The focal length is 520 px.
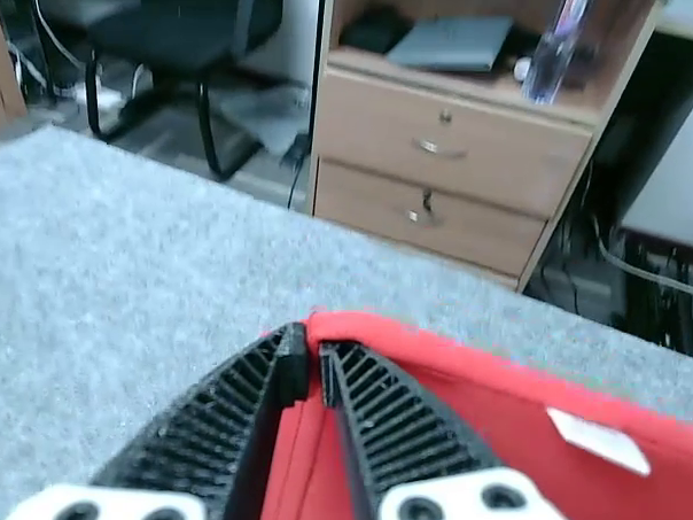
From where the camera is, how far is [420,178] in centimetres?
103.9

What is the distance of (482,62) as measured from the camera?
936 mm

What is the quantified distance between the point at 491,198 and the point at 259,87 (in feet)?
3.913

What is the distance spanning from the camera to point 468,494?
75 millimetres

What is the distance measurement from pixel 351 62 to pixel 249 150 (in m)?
0.731

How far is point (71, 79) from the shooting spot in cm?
187.5

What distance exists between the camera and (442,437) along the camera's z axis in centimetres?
8.9

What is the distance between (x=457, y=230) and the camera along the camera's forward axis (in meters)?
1.095

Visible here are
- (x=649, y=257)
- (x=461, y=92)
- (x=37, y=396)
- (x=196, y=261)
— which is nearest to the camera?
(x=37, y=396)

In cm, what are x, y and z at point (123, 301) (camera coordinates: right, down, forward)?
(-18.2, 3.4, 42.3)

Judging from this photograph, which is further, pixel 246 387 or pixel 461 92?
pixel 461 92

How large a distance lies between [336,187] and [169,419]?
103.6 cm

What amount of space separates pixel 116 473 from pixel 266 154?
158.3cm

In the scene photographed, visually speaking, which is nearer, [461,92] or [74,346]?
[74,346]

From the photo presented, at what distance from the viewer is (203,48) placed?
4.476 ft

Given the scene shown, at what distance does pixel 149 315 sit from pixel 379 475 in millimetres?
372

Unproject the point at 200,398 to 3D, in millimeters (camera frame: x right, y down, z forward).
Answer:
(-28, 27, 100)

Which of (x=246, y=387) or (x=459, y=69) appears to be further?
(x=459, y=69)

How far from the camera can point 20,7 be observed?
5.908 ft

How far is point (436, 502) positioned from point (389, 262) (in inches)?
17.27

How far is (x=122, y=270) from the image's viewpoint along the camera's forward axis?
445mm

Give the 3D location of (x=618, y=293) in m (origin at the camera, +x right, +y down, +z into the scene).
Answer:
(0.648, 0.079, 1.271)

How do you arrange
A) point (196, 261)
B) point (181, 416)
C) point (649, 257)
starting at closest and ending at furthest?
point (181, 416) < point (196, 261) < point (649, 257)
